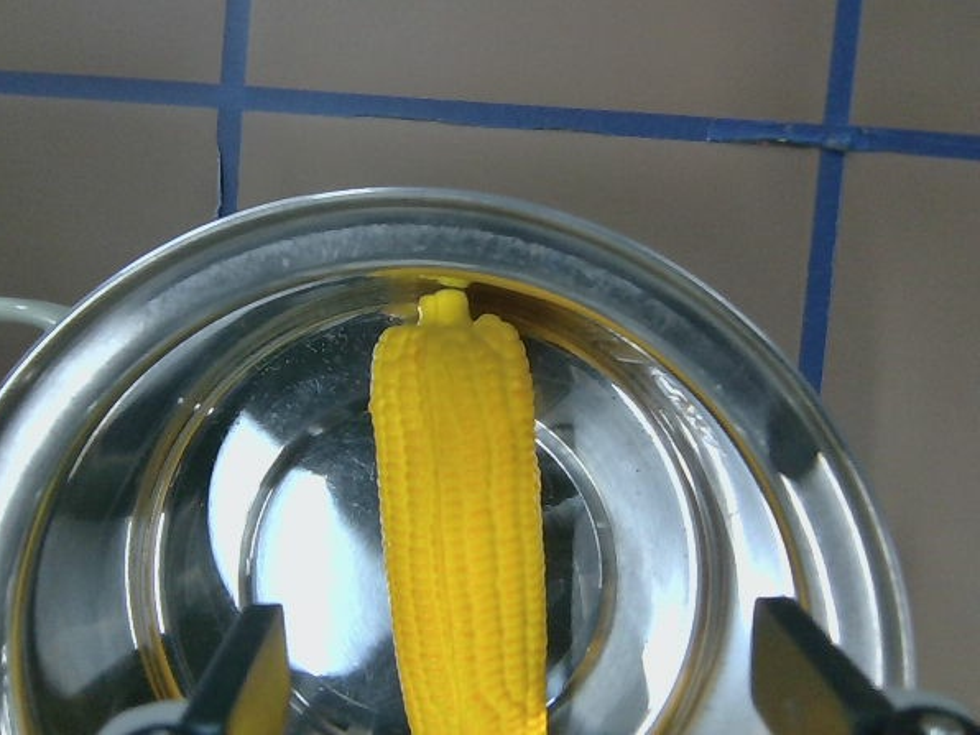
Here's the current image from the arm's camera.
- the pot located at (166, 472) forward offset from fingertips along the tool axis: 0.09 m.
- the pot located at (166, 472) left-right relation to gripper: Left.
